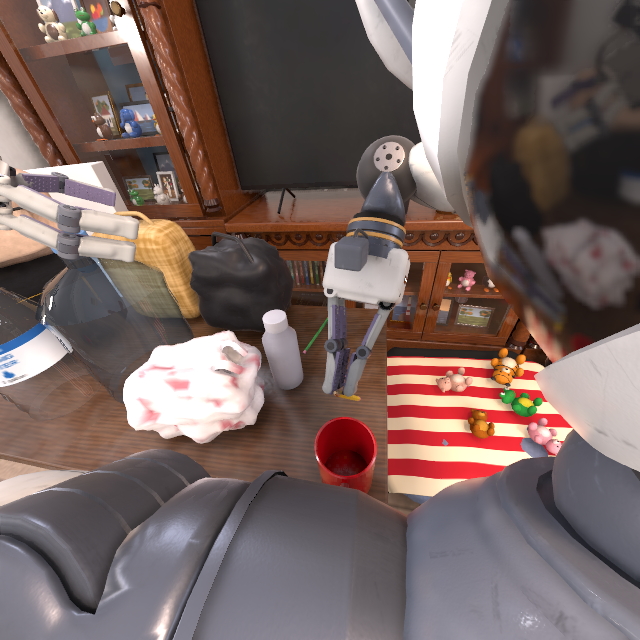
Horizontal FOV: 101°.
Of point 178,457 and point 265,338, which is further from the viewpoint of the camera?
point 265,338

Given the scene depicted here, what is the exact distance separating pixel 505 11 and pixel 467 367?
1.155 metres

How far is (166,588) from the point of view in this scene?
0.084m

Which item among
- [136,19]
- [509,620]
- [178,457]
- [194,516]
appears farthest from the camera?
[136,19]

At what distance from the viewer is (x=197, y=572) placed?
0.089 m

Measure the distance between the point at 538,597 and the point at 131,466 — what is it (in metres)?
0.172

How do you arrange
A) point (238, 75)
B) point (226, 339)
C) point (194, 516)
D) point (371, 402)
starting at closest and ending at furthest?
point (194, 516), point (226, 339), point (371, 402), point (238, 75)

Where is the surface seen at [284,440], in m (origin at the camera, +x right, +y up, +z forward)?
(-0.071, -0.241, 0.522)

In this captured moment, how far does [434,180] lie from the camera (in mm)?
247

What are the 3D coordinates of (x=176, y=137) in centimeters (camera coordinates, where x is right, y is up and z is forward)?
(-48.8, 62.0, 88.6)

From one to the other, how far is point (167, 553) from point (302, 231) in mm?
969

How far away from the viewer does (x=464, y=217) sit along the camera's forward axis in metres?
0.085

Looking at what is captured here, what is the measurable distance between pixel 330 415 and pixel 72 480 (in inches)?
18.55

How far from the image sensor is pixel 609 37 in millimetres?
24

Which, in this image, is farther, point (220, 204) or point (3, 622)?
point (220, 204)

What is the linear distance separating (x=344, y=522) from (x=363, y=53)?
1139 mm

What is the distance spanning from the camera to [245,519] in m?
0.098

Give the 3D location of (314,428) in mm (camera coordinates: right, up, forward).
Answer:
(-11, -223, 536)

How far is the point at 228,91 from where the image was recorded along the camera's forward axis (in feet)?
3.013

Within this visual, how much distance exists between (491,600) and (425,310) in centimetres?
113.0

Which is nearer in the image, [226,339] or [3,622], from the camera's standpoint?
[3,622]

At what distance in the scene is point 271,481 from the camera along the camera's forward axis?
0.122 metres

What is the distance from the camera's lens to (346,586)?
79 mm
